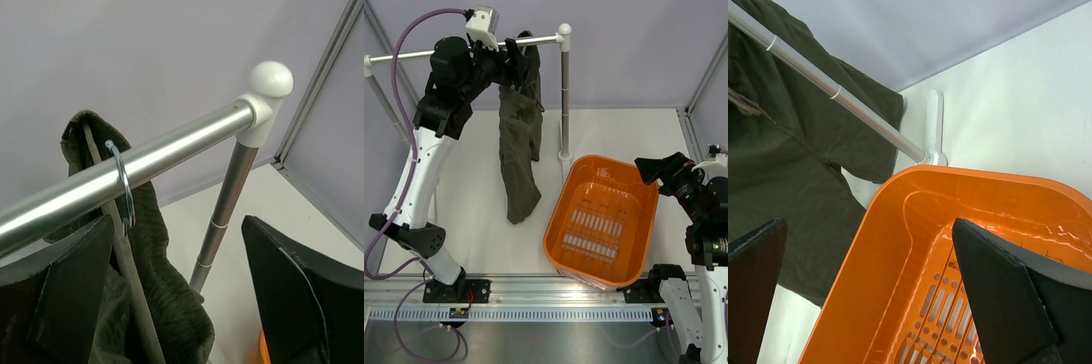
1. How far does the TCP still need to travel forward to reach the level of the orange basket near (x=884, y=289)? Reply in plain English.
I'd say 8.4 centimetres.
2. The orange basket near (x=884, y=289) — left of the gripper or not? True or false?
false
